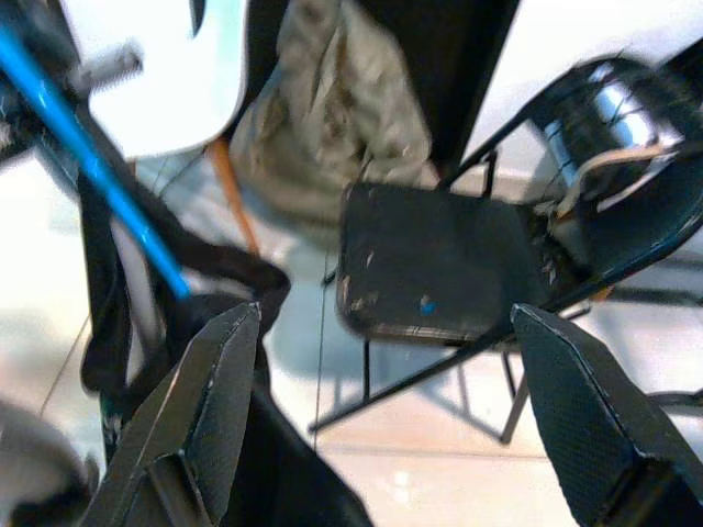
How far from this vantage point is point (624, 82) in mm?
607

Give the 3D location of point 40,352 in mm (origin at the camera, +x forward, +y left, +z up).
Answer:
(935, 653, -209)

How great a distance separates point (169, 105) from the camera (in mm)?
911

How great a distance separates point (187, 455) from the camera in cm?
6.7

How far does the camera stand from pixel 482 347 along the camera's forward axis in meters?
0.684

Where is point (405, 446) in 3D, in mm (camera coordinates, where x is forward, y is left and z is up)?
(891, -113, -386)

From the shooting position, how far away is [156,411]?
7.6 centimetres

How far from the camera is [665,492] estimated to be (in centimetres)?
6.6

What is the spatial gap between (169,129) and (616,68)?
76.0 centimetres

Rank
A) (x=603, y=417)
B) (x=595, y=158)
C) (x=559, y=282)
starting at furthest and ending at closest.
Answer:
1. (x=559, y=282)
2. (x=595, y=158)
3. (x=603, y=417)

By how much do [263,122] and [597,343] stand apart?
45.66 inches

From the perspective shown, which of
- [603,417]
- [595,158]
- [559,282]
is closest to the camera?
[603,417]

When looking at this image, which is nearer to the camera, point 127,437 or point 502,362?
point 127,437

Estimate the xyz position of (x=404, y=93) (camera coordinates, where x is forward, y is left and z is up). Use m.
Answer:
(1.012, -0.125, 0.365)

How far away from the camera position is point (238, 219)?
1.037 m

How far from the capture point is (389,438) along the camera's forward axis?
0.897 m

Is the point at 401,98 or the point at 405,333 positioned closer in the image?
the point at 405,333

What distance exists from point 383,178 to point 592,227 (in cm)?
52.3

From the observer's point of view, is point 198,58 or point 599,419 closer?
point 599,419

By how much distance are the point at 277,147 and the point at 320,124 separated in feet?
0.807

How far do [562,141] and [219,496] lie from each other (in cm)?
69.6

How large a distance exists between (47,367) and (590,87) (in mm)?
1116

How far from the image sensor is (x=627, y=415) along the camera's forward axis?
72 millimetres
